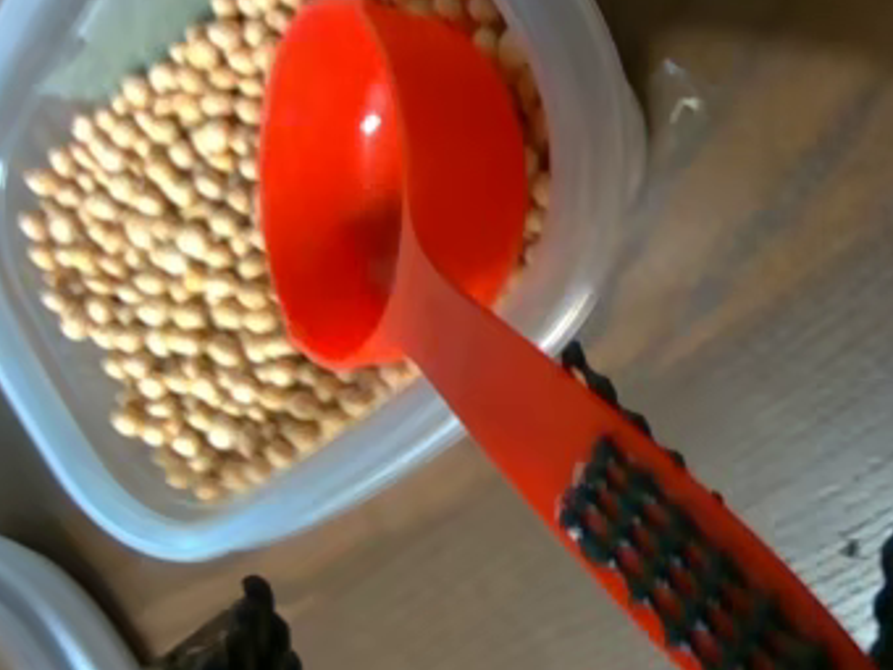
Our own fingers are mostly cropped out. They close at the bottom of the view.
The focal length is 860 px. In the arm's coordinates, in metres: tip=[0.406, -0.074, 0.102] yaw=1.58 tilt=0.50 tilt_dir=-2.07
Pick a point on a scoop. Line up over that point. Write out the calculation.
Scoop: pixel (382, 201)
Where the gripper would land: (773, 409)
Gap right in the picture ≈ -0.065 m
Gap up in the picture ≈ 0.047 m
Picture right, in the arm's axes = (cos(yaw), sin(yaw)) = (cos(1.58), sin(1.58)) = (-0.009, 1.000)
Picture up, in the arm's axes = (-sin(yaw), cos(yaw)) = (-1.000, -0.009)
Move = gap right × picture right + gap up × picture up = -0.065 × (-0.009, 1.000) + 0.047 × (-1.000, -0.009) = (-0.046, -0.065) m
Target = tip + move = (0.406, -0.074) + (-0.046, -0.065) = (0.360, -0.139) m
Distance to move = √((-0.046)² + (-0.065)²) = 0.080 m
Lined up before the move (within 0.02 m)? 0.080 ≥ 0.02, so no
